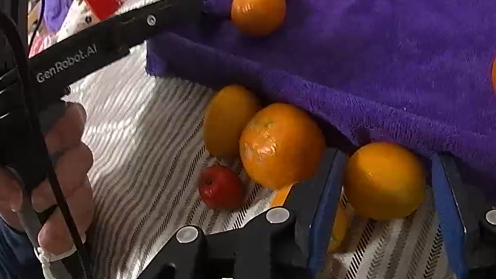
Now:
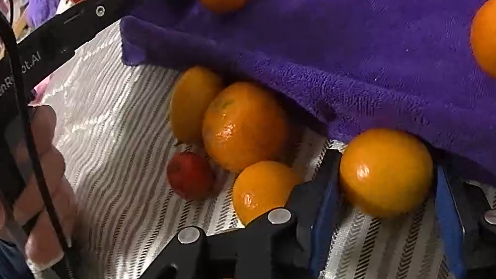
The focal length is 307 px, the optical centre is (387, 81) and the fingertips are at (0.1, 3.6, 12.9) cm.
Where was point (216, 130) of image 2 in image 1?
[257, 149]
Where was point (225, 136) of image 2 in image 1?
[266, 155]
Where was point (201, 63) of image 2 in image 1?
[236, 81]
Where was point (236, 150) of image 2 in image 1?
[276, 169]
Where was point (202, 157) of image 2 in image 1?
[233, 171]
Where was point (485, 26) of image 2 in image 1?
out of view
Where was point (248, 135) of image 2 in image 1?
[289, 155]
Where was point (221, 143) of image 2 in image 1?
[261, 161]
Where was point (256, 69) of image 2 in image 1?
[292, 92]
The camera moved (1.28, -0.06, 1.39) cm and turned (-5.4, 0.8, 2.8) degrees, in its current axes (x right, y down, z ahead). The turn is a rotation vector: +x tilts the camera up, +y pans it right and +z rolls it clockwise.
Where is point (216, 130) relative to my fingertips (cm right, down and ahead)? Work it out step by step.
Match in image 1: (257, 149)
Lens distortion: too large to triangulate
Depth ≈ 11.4 cm
Right of the camera ≈ -7.2 cm
Down from the camera ≈ 2.1 cm
Offset = (right, down, depth) - fingertips = (-7.2, 2.1, 11.4) - (0.1, 3.6, 12.9) = (-7.3, -1.5, -1.5) cm
Between the fingers? no
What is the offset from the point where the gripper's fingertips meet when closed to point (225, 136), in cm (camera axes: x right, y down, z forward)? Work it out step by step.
Match in image 1: (266, 155)
Lens distortion: too large to triangulate
Depth ≈ 11.1 cm
Right of the camera ≈ -6.6 cm
Down from the camera ≈ 2.3 cm
Offset = (right, down, depth) - fingertips = (-6.6, 2.3, 11.1) - (0.1, 3.6, 12.9) = (-6.7, -1.3, -1.8) cm
Between the fingers? no
